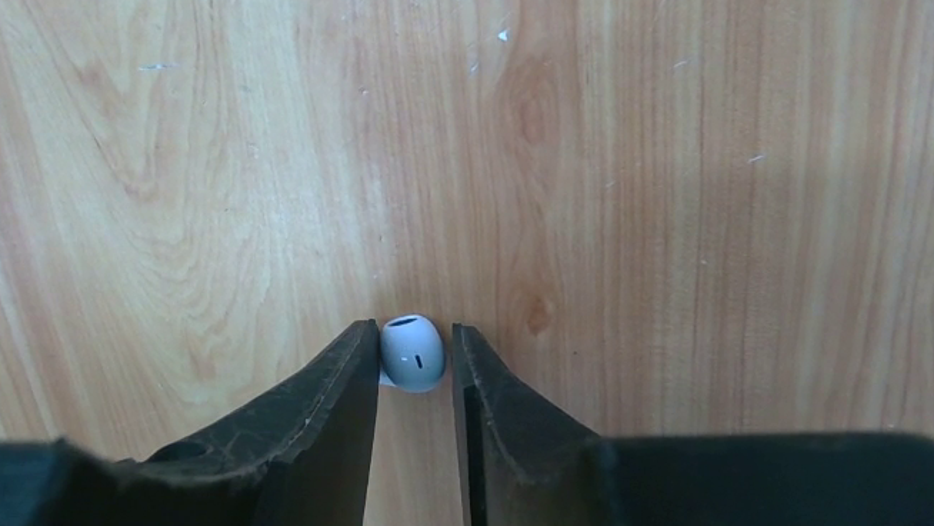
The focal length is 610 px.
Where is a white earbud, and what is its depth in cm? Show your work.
Position in the image: (410, 342)
Edge pixels: (412, 315), (412, 392)
Size in pixels = 392 - 315 = 77 px
Physical size ≈ 1.9 cm
Depth = focal length * physical size / size in pixels = 610 * 1.9 / 77 = 15.1 cm
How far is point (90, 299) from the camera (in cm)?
16.3
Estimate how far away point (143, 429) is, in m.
0.174
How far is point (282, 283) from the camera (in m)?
0.154
